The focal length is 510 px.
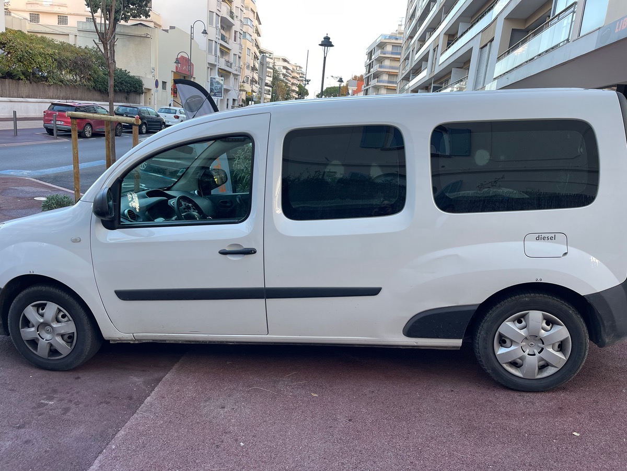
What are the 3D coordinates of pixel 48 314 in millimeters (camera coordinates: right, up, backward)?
(-1886, -559, -3660)

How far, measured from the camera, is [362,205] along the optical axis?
10.9 ft

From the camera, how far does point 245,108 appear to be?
3.46 metres

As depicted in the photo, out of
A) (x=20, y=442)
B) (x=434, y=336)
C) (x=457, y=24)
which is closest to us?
(x=20, y=442)

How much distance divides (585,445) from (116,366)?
10.3ft

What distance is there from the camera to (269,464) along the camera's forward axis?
270cm

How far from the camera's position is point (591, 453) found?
281cm

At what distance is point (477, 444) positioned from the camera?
2.88 meters

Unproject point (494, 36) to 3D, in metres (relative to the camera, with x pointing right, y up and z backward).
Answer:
(8.34, 9.16, -23.77)

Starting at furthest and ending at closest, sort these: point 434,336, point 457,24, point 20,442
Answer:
point 457,24 → point 434,336 → point 20,442

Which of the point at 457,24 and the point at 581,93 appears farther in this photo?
the point at 457,24

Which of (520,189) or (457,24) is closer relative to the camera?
(520,189)

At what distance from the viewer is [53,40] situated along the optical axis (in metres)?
37.1

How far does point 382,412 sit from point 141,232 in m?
1.98

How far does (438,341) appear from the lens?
11.4ft

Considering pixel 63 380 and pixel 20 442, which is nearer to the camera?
pixel 20 442

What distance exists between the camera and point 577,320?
329 centimetres

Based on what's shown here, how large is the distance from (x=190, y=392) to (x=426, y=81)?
1951 inches

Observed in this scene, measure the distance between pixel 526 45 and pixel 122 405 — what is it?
60.5 feet

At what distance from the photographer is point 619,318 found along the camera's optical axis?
10.8ft

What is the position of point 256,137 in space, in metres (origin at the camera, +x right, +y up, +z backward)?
(-0.38, 0.65, -3.41)

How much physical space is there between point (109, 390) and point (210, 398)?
71 cm

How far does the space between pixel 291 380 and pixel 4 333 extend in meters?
2.18
